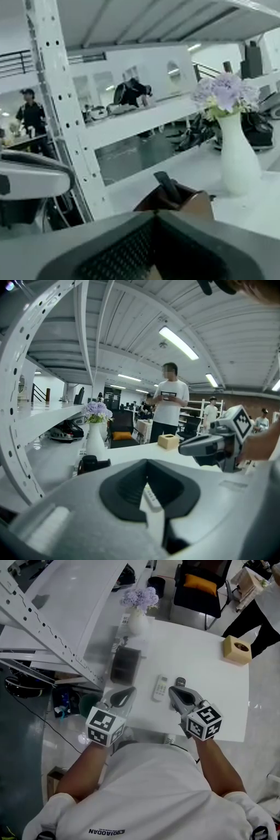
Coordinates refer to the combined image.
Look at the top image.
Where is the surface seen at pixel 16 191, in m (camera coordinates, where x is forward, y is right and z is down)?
(0.169, -0.120, 0.052)

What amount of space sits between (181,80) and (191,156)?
3138 millimetres

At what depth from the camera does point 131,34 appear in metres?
0.97

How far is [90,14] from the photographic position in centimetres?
63.9

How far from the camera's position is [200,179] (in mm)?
830

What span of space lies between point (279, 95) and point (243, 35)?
2.152 feet

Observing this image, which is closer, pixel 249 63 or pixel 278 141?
pixel 249 63

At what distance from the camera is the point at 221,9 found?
83.1 centimetres

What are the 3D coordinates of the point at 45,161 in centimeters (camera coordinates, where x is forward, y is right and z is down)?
(20.9, -10.8, 2.6)

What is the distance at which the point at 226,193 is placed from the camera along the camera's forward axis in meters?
0.46

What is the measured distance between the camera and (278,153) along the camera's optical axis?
850 millimetres

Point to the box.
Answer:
(188,205)

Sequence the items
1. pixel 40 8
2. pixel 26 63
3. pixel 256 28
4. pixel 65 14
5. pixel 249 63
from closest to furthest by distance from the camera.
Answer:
1. pixel 40 8
2. pixel 65 14
3. pixel 249 63
4. pixel 256 28
5. pixel 26 63

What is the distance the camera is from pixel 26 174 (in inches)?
6.65

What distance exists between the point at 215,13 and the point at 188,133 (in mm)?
2113

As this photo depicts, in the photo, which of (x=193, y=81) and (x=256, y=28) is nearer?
(x=256, y=28)

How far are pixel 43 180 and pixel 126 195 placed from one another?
74.8 centimetres

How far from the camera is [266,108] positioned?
1425 millimetres
